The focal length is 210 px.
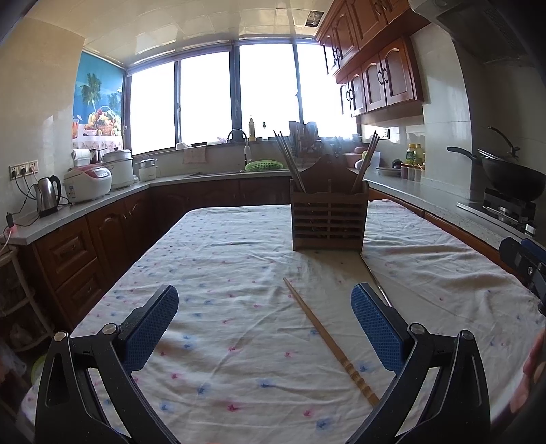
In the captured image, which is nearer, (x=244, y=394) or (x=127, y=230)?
(x=244, y=394)

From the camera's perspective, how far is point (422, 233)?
0.43 m

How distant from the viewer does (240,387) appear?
146 millimetres

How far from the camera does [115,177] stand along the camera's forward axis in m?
1.29

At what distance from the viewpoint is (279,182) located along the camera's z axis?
57.04 inches

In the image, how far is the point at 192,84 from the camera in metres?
1.85

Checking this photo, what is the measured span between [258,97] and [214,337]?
2224mm

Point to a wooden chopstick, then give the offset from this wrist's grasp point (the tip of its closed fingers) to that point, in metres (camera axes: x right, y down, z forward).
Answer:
[330,343], offset (0.072, 0.092, 0.059)

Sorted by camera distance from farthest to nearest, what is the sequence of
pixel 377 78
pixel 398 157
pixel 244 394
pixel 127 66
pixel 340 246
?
pixel 127 66
pixel 398 157
pixel 377 78
pixel 340 246
pixel 244 394

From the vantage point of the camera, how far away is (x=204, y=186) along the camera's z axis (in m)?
1.46

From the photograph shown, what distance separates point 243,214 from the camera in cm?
66.3

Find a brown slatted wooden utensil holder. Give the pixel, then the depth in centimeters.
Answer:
(328, 219), 37.7 centimeters

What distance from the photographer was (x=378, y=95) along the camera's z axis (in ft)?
3.51

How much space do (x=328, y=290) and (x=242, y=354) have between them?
153 mm

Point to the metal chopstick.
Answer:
[375, 282]

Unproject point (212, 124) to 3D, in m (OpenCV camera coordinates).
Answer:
(-0.526, -1.047, 1.999)

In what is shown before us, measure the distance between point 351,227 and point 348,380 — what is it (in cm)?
28.4

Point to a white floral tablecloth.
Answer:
(222, 273)

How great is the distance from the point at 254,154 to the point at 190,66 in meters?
1.34

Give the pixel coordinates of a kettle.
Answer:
(48, 195)

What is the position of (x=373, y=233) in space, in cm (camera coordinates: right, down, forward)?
(26.9, 2.1, 46.2)

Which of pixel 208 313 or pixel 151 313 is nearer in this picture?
pixel 151 313
